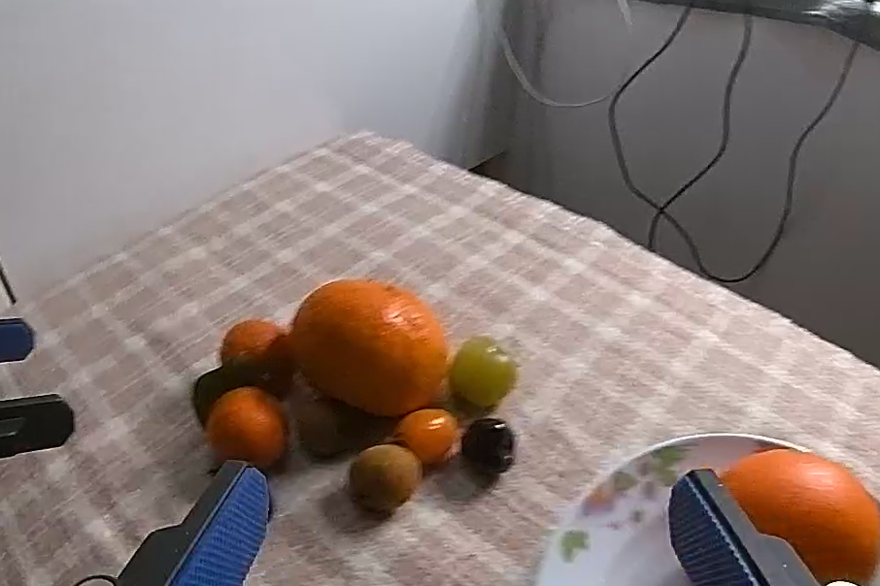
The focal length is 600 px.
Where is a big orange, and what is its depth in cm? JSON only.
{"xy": [369, 345], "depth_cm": 24.7}
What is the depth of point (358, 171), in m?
0.467
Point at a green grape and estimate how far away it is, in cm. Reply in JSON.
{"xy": [483, 370], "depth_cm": 28.1}
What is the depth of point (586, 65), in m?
0.644
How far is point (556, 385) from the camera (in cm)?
30.6
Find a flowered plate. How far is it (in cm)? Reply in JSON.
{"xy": [557, 574], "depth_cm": 19.3}
